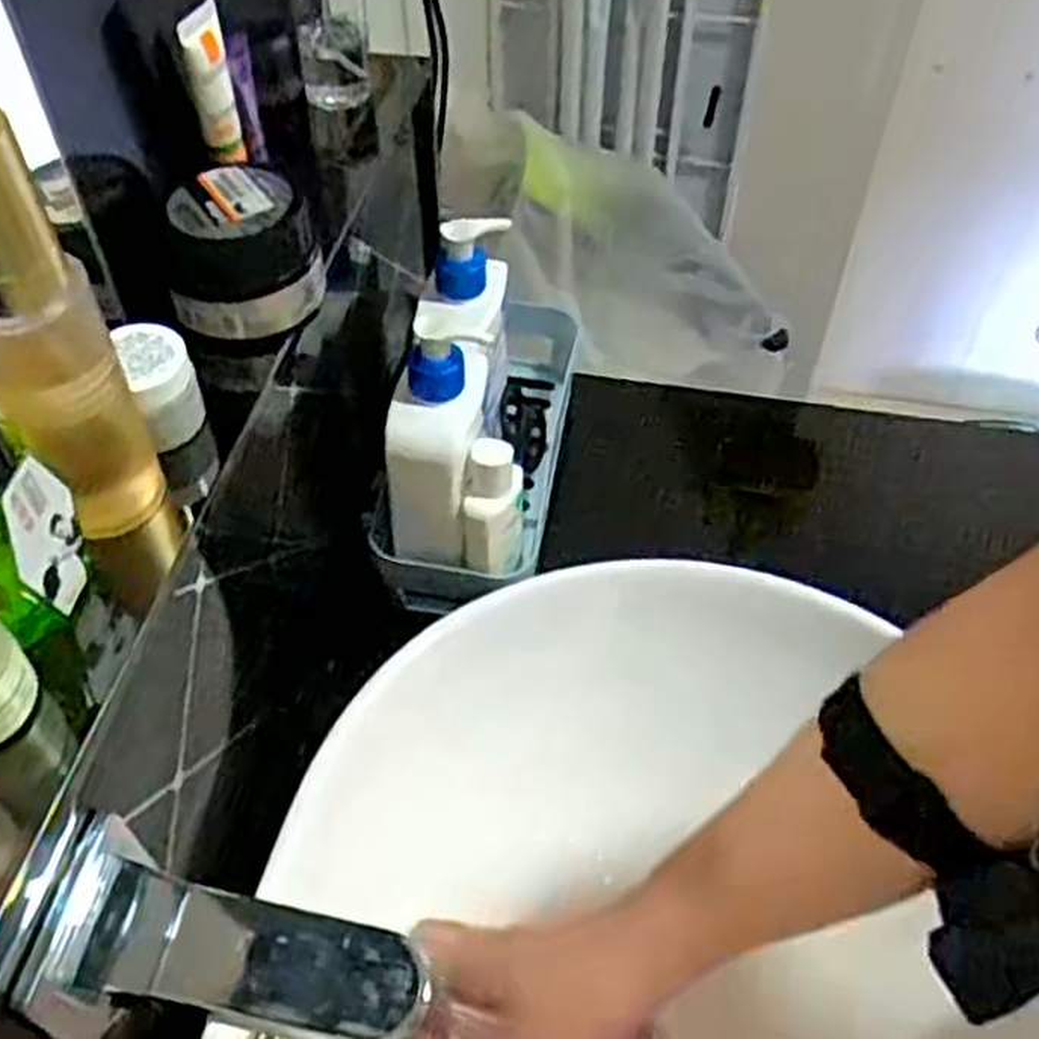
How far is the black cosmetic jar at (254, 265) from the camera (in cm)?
45.1
